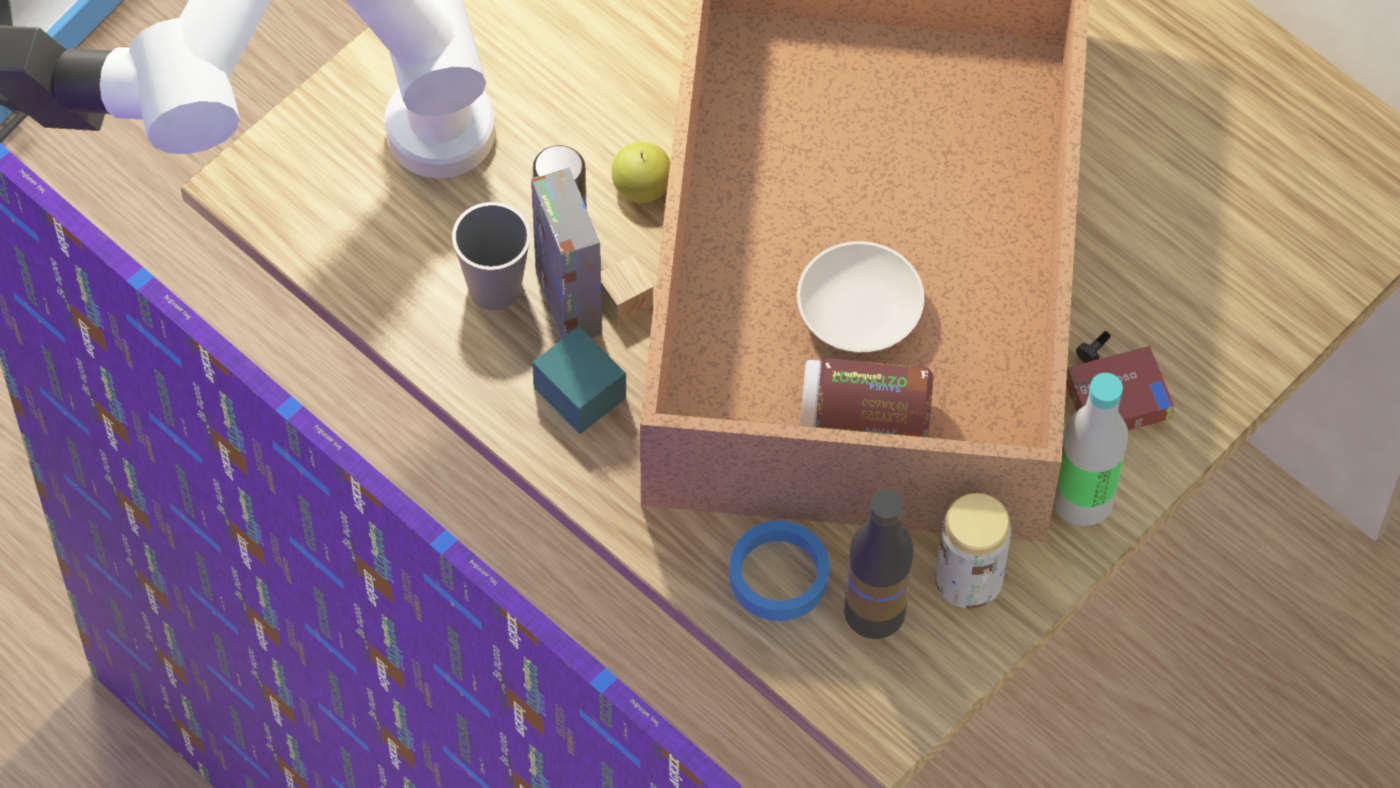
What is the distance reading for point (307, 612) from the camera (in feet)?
12.900

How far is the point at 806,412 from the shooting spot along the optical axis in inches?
156.93

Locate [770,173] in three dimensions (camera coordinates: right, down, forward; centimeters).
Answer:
(7.3, -22.7, 418.1)

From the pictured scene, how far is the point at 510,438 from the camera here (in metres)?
4.035

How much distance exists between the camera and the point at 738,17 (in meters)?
4.272

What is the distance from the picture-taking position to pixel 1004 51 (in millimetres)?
4256

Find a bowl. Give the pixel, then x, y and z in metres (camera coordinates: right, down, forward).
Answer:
(860, 297), at (0.162, -0.098, 4.108)

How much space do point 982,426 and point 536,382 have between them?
1.464 ft

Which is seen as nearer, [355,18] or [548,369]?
[548,369]

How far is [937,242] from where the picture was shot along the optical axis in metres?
4.144

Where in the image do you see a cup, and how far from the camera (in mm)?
(492, 253), 4110 mm

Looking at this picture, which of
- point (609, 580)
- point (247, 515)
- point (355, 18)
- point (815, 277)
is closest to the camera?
point (247, 515)

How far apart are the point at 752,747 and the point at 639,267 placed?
0.886 meters

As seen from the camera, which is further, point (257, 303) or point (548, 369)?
point (257, 303)

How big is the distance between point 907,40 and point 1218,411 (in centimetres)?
53.1

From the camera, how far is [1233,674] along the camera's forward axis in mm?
4822

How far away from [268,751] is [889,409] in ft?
2.890

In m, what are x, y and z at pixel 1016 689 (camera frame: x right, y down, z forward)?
(0.375, 0.350, 4.810)

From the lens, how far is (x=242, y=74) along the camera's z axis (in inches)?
205.08
